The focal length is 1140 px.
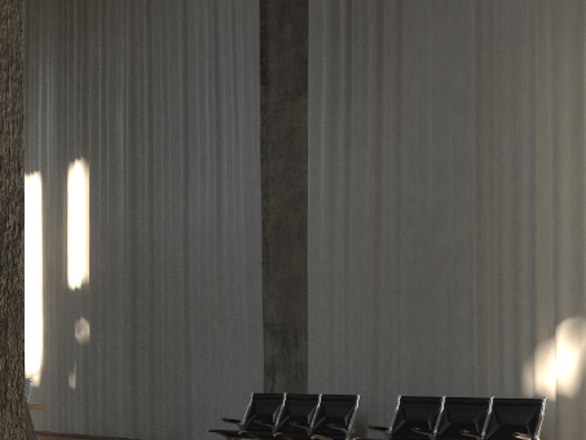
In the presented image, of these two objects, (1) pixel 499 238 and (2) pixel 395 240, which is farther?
(2) pixel 395 240

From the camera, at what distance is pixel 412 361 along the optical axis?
12.5 m

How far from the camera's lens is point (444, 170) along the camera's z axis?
40.6 ft

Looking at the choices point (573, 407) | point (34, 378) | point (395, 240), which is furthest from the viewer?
point (34, 378)

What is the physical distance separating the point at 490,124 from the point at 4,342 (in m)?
10.9

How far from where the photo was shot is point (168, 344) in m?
16.0

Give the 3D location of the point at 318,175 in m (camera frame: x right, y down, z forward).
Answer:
(0.31, -0.53, 13.87)

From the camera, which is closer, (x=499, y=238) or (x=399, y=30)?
(x=499, y=238)

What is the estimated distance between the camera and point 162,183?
644 inches

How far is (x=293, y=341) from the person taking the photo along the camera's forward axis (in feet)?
46.6

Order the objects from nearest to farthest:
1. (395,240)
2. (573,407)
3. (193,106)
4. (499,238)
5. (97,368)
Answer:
(573,407) → (499,238) → (395,240) → (193,106) → (97,368)

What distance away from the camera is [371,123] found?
1318 cm

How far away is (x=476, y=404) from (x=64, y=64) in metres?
10.5

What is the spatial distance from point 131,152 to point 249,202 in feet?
9.47

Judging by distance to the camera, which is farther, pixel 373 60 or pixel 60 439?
pixel 60 439

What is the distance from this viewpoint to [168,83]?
16.4 m

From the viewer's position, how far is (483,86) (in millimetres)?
12116

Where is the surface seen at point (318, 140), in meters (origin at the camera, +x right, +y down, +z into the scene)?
(0.31, -0.94, 13.93)

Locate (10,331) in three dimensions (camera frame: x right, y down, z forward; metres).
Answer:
(-0.34, 0.13, 1.34)

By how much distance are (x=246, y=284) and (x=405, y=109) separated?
130 inches

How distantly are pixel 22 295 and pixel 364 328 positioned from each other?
11.8 m

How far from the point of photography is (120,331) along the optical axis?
16895 millimetres

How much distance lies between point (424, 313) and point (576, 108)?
8.94 ft
